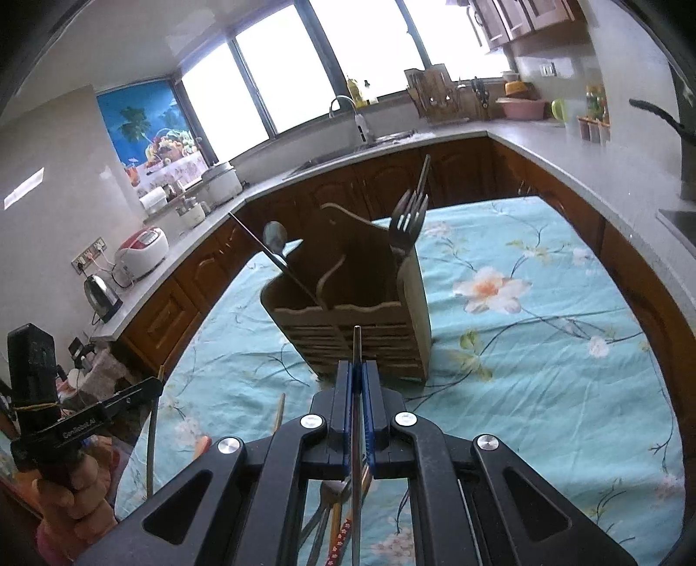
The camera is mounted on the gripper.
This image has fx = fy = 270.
Question: What distance is the spot at pixel x=181, y=160 from the camera at? Use inches.
Answer: 66 inches

Question: If I'm looking through this camera, how far away is the spot at pixel x=212, y=227? Use inches.
Answer: 50 inches

Question: Which is at a greater distance from the camera, the spot at pixel x=438, y=383 or the spot at pixel x=212, y=439?
Answer: The spot at pixel x=212, y=439

Question: Please compute the straight-line distance between the spot at pixel x=438, y=383 and the spot at pixel x=181, y=160. Use inches.
Answer: 95 inches

Question: What's the length of the vector from the spot at pixel x=212, y=227 to the spot at pixel x=316, y=135? Use inches.
Answer: 45 inches

Question: dist the spot at pixel x=244, y=450 to the spot at pixel x=477, y=224? Use inches.
Answer: 20 inches

